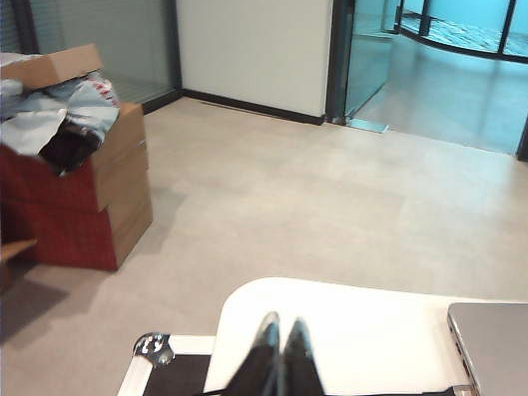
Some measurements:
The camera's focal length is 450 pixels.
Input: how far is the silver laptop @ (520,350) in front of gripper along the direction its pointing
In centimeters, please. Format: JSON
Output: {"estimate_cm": 18.6}
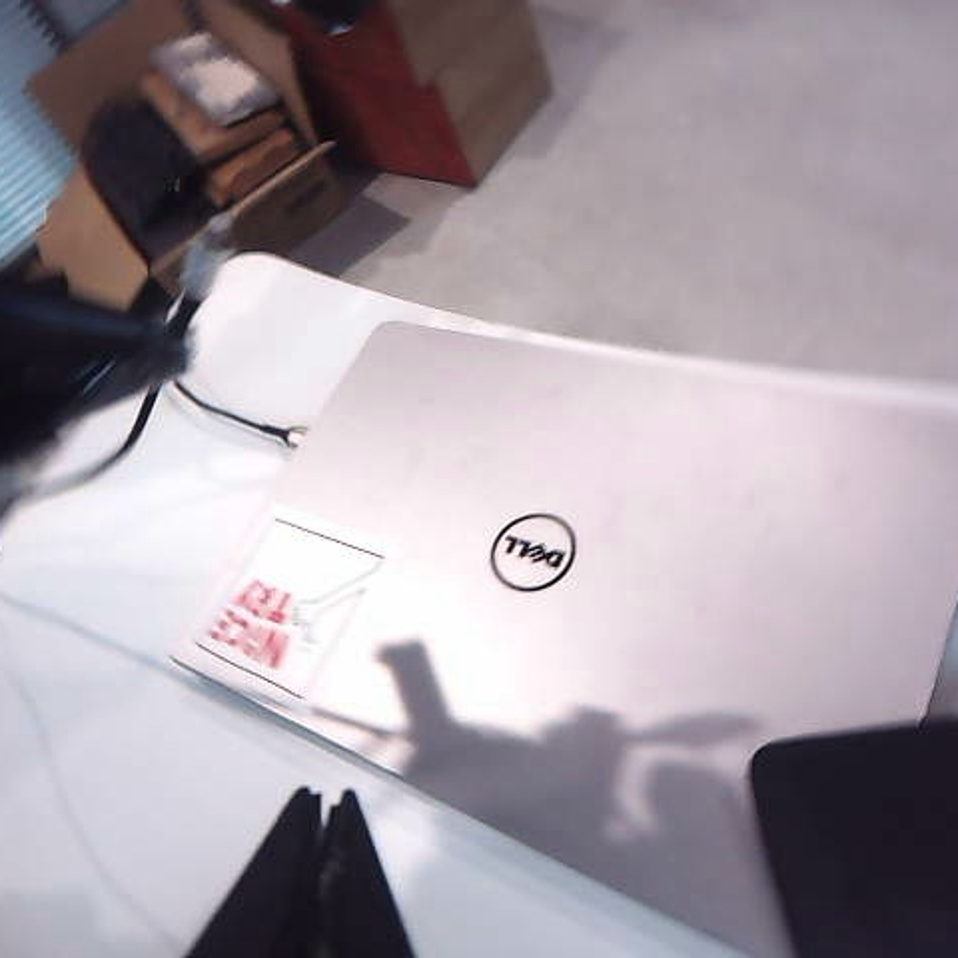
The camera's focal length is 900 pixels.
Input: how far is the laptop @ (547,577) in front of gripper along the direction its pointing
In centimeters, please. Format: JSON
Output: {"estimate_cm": 25.6}
